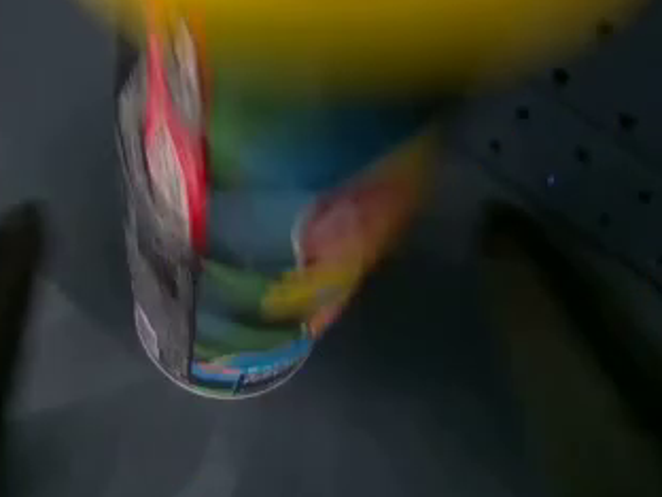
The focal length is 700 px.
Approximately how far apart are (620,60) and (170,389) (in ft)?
0.584

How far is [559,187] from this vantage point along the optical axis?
0.276 meters

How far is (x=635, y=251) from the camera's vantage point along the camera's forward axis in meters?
0.276

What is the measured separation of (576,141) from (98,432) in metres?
0.193

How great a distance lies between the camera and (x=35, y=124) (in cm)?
27.6

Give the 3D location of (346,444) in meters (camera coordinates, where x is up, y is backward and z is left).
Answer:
(-0.069, -0.250, -0.004)

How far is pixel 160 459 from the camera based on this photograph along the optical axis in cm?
23.6

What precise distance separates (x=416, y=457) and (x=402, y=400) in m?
0.020

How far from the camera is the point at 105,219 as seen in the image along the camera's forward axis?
264 mm

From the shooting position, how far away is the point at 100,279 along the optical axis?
0.837ft

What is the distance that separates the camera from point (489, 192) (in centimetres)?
29.3

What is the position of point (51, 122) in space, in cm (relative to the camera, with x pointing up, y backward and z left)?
(5.2, -27.7, 11.6)

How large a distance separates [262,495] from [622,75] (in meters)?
0.176

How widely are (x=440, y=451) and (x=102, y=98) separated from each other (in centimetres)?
19.1

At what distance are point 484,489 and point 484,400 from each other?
30 mm

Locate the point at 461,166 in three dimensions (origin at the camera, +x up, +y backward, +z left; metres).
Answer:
(0.032, -0.294, -0.050)

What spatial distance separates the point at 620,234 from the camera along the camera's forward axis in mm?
275

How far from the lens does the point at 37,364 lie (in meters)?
0.240
